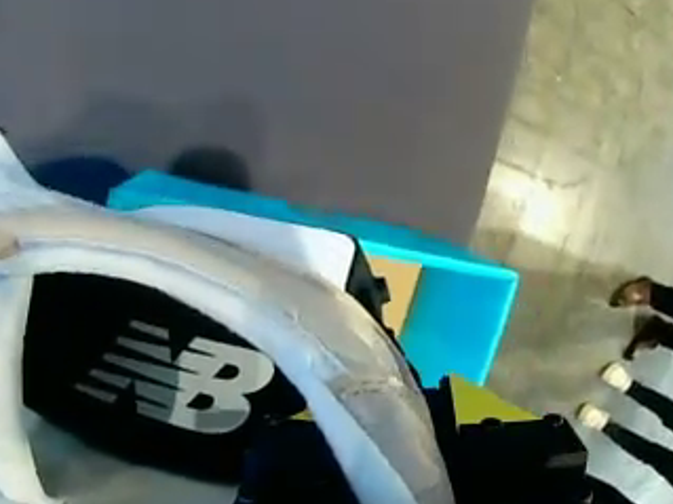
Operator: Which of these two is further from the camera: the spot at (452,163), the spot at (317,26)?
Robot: The spot at (452,163)
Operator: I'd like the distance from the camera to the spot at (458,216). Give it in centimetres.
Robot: 46 cm
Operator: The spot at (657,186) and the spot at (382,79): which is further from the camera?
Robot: The spot at (657,186)
